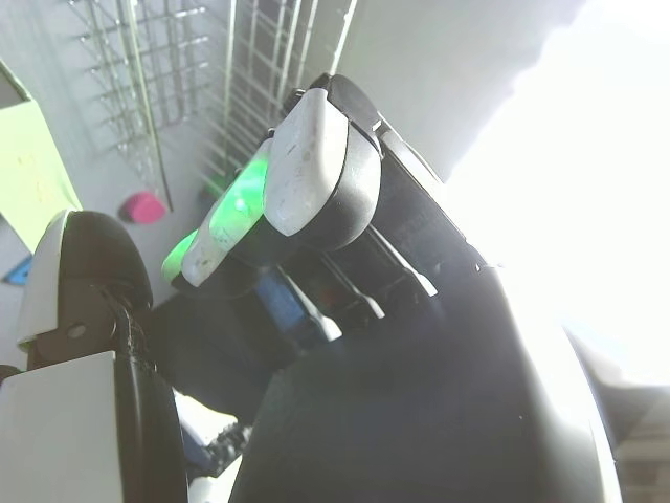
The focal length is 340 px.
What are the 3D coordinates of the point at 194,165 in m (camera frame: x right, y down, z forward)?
(-0.213, -0.128, 0.452)

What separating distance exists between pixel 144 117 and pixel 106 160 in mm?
60

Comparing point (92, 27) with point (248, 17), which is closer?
point (92, 27)

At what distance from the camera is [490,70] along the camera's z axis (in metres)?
0.352

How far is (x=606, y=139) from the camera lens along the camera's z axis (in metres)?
0.345

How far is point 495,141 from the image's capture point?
397mm

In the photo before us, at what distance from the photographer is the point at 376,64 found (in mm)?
408

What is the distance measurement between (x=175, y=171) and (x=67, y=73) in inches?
7.15

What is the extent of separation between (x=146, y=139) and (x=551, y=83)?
42.0 centimetres

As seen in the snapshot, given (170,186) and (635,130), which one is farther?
(170,186)

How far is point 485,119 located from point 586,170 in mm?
124

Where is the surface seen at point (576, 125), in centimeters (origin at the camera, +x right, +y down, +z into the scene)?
(22.9, -14.0, 34.7)

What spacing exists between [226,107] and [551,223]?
43.5 centimetres

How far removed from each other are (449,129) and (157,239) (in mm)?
448

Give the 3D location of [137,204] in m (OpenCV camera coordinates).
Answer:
(-0.274, -0.071, 0.427)

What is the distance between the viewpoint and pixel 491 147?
1.322 feet

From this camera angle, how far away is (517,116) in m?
0.369

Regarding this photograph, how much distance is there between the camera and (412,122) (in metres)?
0.427

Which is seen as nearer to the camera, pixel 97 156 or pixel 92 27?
pixel 92 27

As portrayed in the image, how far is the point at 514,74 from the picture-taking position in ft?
1.129

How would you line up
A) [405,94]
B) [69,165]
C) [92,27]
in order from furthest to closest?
[405,94] > [69,165] > [92,27]

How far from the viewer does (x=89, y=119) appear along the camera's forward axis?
0.975 ft

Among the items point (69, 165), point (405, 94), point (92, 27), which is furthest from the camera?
point (405, 94)
